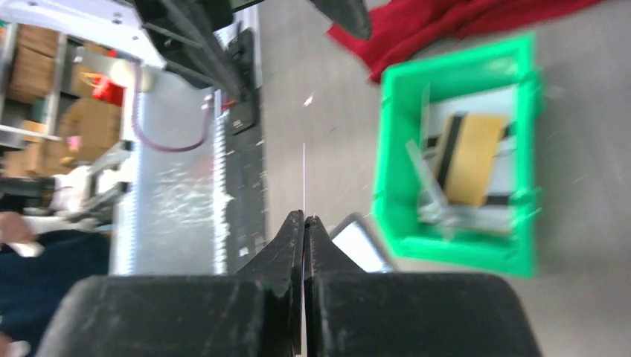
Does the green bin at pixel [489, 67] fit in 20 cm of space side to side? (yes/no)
yes
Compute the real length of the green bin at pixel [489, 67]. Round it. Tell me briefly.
The maximum extent of the green bin at pixel [489, 67] is roughly 18 cm.
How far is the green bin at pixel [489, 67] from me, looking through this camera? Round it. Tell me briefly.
The green bin at pixel [489, 67] is at a depth of 26 cm.
